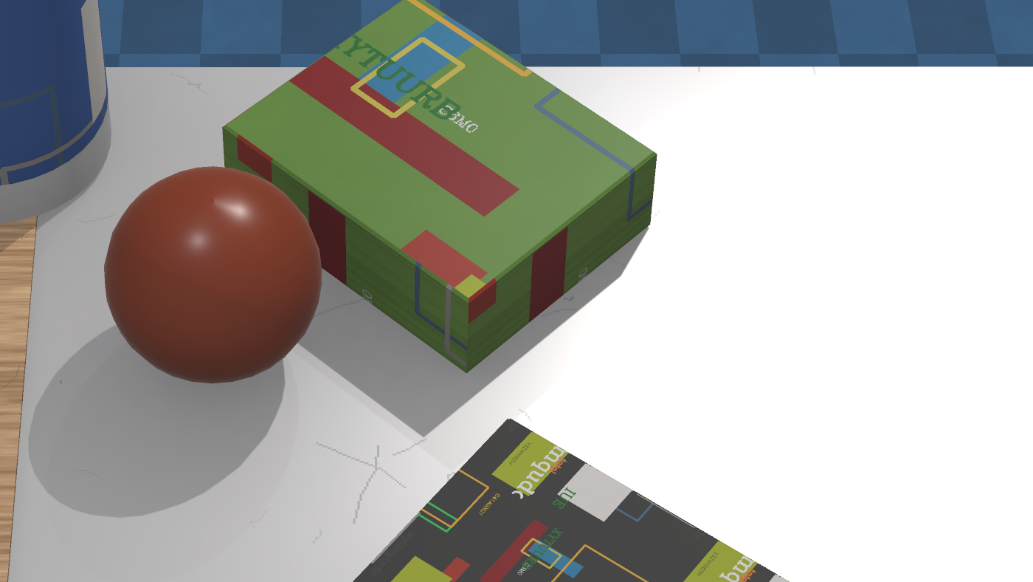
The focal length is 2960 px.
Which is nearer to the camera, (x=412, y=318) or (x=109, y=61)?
(x=412, y=318)

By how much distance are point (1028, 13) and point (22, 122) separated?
1.307 meters

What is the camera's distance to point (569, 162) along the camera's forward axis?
0.804 metres

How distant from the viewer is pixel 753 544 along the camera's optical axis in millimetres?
758

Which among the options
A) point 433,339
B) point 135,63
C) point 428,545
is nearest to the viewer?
point 428,545

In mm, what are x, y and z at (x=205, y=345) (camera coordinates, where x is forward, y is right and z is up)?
(753, -79, -14)

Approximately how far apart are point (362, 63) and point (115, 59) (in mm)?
1144

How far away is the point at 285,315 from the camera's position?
0.758 metres

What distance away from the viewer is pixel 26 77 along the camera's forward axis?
0.784 meters

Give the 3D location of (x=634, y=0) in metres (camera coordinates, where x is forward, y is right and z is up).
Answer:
(1.999, 0.080, 0.196)

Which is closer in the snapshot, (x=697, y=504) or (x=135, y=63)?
(x=697, y=504)

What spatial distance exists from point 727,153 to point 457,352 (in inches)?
4.45

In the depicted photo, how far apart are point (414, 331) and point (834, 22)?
1232 millimetres

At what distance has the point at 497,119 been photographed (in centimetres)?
81.4

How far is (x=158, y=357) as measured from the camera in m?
0.761

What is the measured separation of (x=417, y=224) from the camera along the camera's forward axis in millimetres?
787

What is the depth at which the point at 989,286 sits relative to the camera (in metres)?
0.819

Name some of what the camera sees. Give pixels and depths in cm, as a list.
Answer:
- ball (212, 275): 74.6 cm
